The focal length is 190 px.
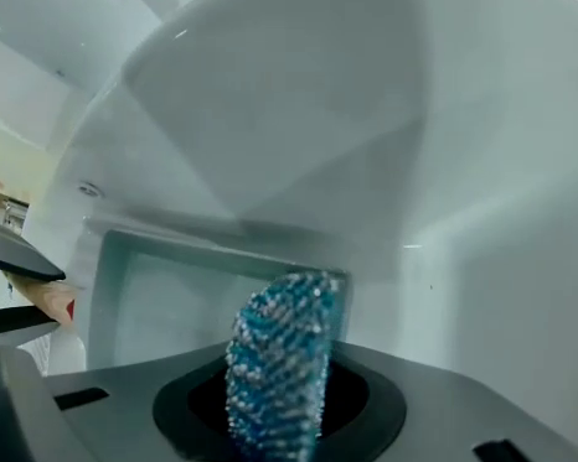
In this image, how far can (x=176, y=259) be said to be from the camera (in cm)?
15.2

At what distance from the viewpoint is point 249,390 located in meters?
0.06

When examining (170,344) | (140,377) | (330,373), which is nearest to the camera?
(140,377)

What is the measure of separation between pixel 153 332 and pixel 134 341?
2.7 centimetres

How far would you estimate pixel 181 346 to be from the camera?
13.4cm

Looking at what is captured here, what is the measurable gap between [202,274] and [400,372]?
0.16m

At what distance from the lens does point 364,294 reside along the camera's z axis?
13.0 cm

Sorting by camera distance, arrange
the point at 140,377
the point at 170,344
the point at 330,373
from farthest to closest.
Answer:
the point at 170,344 → the point at 330,373 → the point at 140,377

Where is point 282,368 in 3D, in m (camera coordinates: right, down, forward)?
(-0.002, 0.051, 0.059)

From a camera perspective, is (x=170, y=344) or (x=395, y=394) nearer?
(x=395, y=394)

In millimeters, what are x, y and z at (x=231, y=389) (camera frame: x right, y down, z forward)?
(-23, 63, 58)

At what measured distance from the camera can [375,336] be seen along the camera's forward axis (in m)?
0.12

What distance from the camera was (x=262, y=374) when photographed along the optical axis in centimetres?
5.8

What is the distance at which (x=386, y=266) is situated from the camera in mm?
131

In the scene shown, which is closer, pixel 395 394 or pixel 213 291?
pixel 395 394

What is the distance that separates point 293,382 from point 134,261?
0.609ft

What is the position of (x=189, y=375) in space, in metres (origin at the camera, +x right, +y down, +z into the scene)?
(-0.039, 0.056, 0.056)

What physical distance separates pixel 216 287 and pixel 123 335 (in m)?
0.12

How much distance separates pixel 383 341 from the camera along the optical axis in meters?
0.12

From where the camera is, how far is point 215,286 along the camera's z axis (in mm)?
150

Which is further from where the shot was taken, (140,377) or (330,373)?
(330,373)

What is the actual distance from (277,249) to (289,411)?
11.4 centimetres
